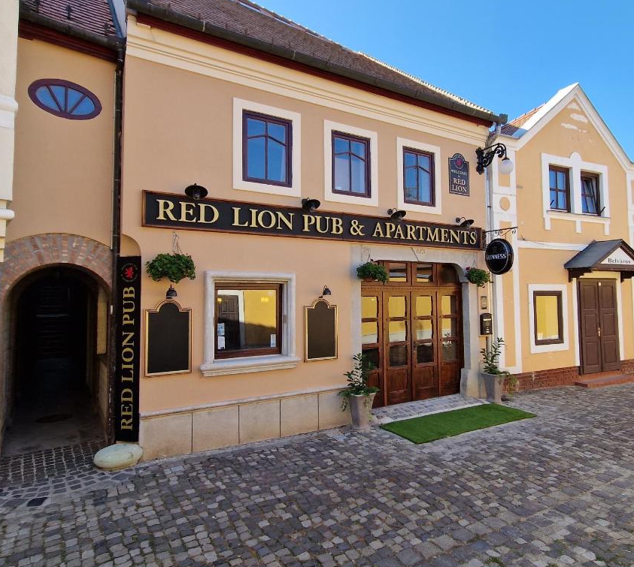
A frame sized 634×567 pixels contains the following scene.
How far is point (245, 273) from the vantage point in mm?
6402

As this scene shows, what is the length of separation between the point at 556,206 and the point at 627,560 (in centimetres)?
931

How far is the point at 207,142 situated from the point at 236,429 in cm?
462

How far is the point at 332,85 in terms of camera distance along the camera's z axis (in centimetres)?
733

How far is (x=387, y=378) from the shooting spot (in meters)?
8.10

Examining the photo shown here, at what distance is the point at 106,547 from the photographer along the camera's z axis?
12.0ft

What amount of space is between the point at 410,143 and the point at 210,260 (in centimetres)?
498

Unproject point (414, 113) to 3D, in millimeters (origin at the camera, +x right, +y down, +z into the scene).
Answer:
(2081, -3635, 8287)

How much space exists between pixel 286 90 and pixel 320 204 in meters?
2.09

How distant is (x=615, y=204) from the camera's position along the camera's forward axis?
1162 cm

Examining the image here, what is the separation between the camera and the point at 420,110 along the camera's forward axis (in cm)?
834

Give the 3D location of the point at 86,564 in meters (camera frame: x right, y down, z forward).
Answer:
(-2.04, 2.49, 3.43)

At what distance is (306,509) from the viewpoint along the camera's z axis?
4347mm

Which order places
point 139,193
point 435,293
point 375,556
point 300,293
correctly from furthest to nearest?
point 435,293
point 300,293
point 139,193
point 375,556

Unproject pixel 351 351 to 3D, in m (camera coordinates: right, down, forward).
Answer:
(0.66, 1.29, 7.40)

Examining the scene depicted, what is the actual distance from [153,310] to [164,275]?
579mm

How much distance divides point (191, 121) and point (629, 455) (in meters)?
8.42

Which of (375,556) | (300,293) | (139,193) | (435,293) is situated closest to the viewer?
(375,556)

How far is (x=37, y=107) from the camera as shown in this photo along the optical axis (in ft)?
17.7

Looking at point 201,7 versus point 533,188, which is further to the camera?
point 533,188

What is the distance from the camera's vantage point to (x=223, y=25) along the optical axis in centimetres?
705

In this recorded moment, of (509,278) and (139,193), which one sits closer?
(139,193)

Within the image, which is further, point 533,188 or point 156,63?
point 533,188
